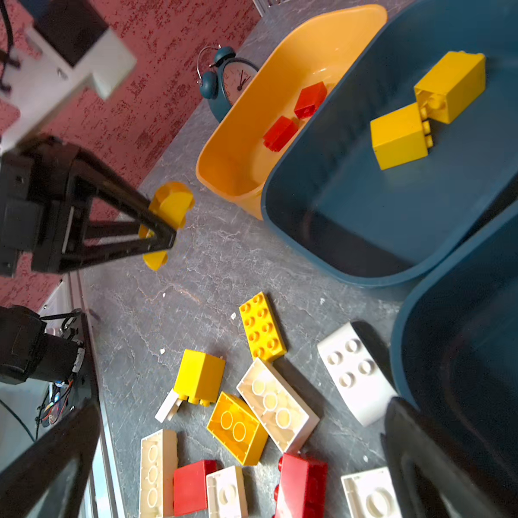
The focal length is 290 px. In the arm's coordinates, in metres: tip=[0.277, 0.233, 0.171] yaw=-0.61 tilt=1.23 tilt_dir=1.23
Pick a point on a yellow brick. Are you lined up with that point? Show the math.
Yellow brick: pixel (453, 83)
Spot straight below the gripper: (376, 458)
Offset right in the picture ≈ 0.145 m
Offset up in the picture ≈ 0.229 m
Picture right, in the arm's axes = (cos(yaw), sin(yaw)) = (cos(-0.61), sin(-0.61)) = (0.820, -0.573)
Picture up, in the arm's axes = (-sin(yaw), cos(yaw)) = (0.573, 0.820)
Move = offset right · picture right + offset up · picture up = 0.145 · (0.820, -0.573) + 0.229 · (0.573, 0.820) = (0.250, 0.105) m
Target = tip + move = (0.277, 0.233) + (0.250, 0.105) = (0.527, 0.338) m
Length of the move = √(0.250² + 0.105²) = 0.271 m
Lined up (within 0.02 m)? 0.271 ≥ 0.02, so no
